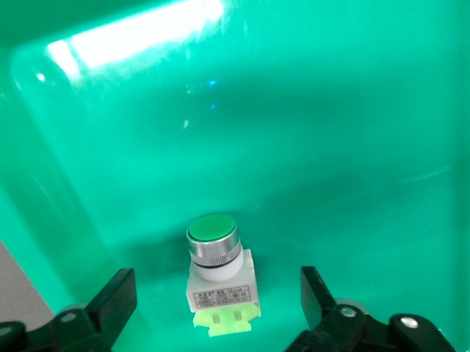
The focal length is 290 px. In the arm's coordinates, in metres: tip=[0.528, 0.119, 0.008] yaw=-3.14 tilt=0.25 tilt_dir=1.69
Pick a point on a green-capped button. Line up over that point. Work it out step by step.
Green-capped button: at (218, 273)
Where the gripper would land: (219, 286)
Gap right in the picture ≈ 0.001 m
Gap up in the picture ≈ 0.024 m
Picture right, in the arm's axes = (cos(yaw), sin(yaw)) = (cos(-3.14), sin(-3.14)) = (-1.000, -0.002)
Picture up, in the arm's axes = (-sin(yaw), cos(yaw)) = (0.002, -1.000)
Move = gap right × picture right + gap up × picture up = 0.001 × (-1.000, -0.002) + 0.024 × (0.002, -1.000) = (-0.001, -0.024) m
Goal = tip + move = (0.528, 0.119) + (-0.001, -0.024) = (0.527, 0.095) m
Distance to move = √((-0.001)² + (-0.024)²) = 0.024 m
Lined up to begin with (within 0.02 m)? 0.024 ≥ 0.02, so no
